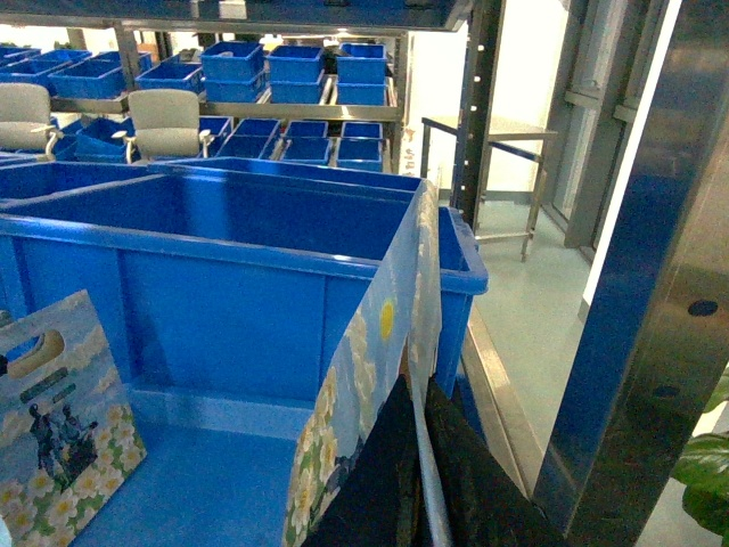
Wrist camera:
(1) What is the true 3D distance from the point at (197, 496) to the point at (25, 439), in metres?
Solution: 0.129
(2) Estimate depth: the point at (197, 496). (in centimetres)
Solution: 36.1
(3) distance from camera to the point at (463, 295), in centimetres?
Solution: 38.8
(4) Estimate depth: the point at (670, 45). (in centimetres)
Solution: 19.4
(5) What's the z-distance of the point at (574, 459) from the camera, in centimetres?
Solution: 28.1
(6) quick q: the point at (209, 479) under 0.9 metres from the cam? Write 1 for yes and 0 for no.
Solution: 1
